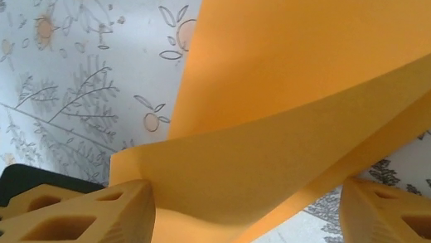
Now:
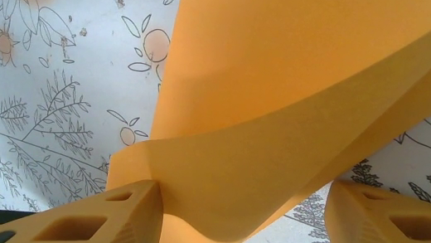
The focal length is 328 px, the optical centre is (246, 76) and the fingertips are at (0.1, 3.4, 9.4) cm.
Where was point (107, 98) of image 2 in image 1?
[136, 84]
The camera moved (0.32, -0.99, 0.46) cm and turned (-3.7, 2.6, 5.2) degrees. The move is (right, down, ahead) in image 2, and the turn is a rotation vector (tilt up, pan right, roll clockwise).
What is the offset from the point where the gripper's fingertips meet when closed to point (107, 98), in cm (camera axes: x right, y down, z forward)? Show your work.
Match in image 1: (136, 84)
Lens distortion: small
Corrected for the turn = (136, 84) rotated by (3.7, -2.6, -5.2) degrees = (119, 74)
Disparity in y = 74 − 98 = -24 px
Pixels from centre = 74 − 76 = -2 px
Depth = (focal length × move down − pixels from centre × move ahead) / disparity = (328 × (-0.99) − (-2) × 0.46) / (-24) = (-324.72 − (-0.92)) / (-24) = -323.8 / (-24) = 13.5 cm
Right of the camera = (x − centre x) × depth / focal length = (107 − 246) × 13.5 / 328 = -5.7 cm
Down from the camera = (y − centre y) × depth / focal length = (98 − 76) × 13.5 / 328 = 0.9 cm
Offset = (right, down, depth) − fingertips = (-5.7, 0.9, 13.5) − (0.1, 3.4, 9.4) = (-5.8, -2.5, 4.1) cm
Between the fingers? no
